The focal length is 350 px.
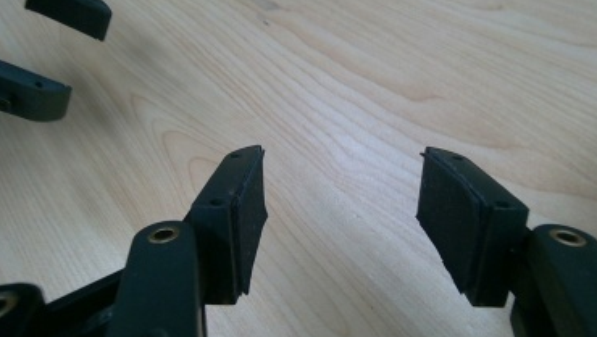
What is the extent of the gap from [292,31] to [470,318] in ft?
0.681

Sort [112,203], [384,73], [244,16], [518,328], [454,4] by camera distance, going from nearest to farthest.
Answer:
[518,328]
[112,203]
[384,73]
[454,4]
[244,16]

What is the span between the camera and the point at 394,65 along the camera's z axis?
0.220 metres

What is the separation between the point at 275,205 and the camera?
0.591ft

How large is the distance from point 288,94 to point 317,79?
2.1 centimetres

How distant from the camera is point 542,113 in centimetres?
18.6

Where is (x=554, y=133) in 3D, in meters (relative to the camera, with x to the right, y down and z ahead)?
(0.136, -0.019, 0.179)

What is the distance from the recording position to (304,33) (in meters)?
0.248

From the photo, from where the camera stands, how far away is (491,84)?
0.201 m

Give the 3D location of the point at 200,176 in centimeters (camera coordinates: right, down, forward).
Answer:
(-5.4, 0.4, 19.6)

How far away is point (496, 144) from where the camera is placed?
0.592 ft

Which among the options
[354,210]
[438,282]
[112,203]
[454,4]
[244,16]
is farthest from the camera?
[244,16]

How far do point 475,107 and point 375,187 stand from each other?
0.078 metres

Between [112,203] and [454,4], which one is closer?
[112,203]

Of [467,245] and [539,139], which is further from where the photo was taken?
[539,139]

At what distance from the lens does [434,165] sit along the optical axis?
0.307ft

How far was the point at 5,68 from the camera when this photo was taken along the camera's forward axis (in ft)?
0.486

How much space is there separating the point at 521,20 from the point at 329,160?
16.7cm

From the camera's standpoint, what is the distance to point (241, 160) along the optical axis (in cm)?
9.6

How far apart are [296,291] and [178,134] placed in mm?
118

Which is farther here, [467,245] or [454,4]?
[454,4]

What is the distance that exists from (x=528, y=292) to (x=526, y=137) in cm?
14.2

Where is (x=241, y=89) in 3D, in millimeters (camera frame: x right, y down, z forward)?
(-37, -51, 227)
